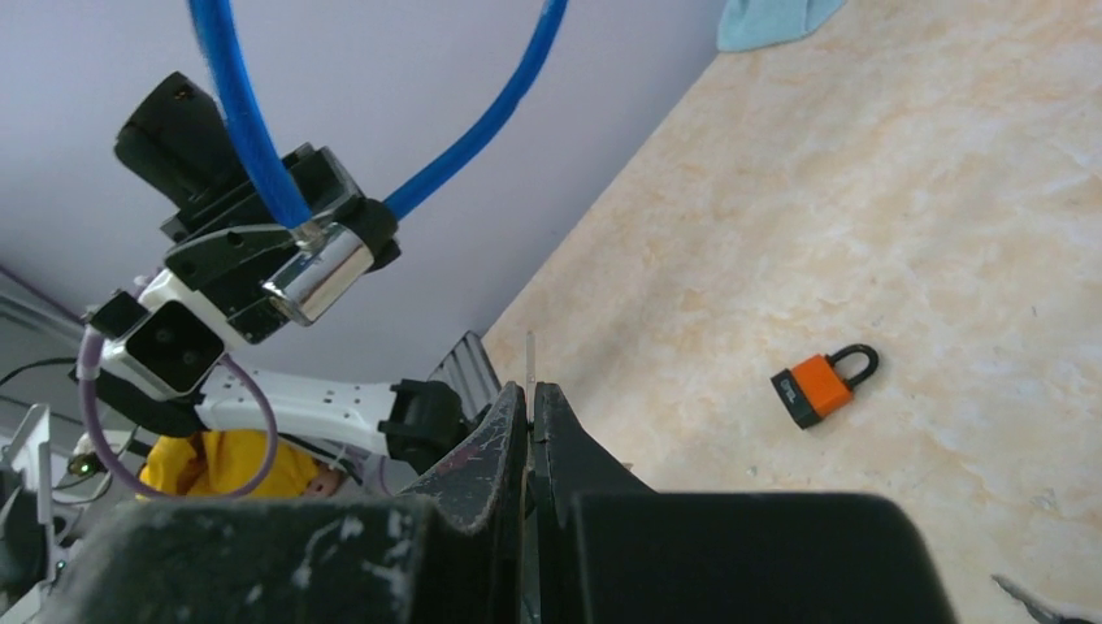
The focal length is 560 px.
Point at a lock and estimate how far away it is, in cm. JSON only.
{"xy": [812, 389], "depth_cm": 40.0}
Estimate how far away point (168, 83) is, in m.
0.324
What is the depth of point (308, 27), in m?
0.688
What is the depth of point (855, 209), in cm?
48.5
